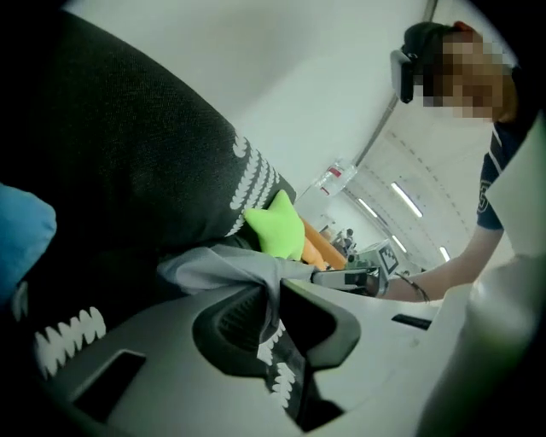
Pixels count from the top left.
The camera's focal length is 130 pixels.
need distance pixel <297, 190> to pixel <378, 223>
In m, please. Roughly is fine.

About 5.70 metres

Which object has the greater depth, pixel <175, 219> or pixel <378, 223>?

Pixel <378, 223>

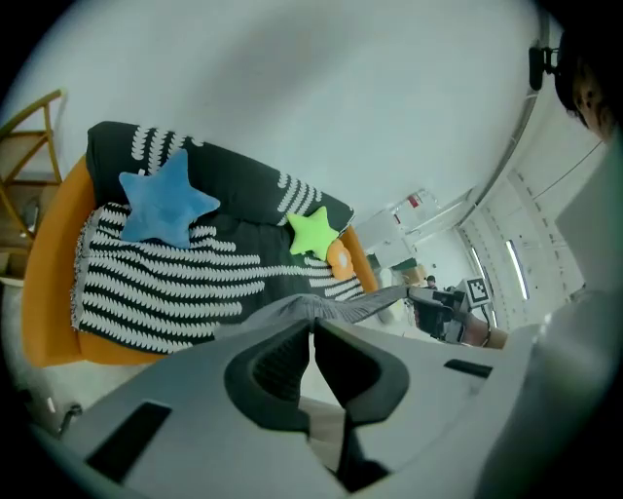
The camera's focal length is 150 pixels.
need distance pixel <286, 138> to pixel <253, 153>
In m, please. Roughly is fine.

About 0.15 metres

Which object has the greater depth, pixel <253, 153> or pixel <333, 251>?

Pixel <333, 251>

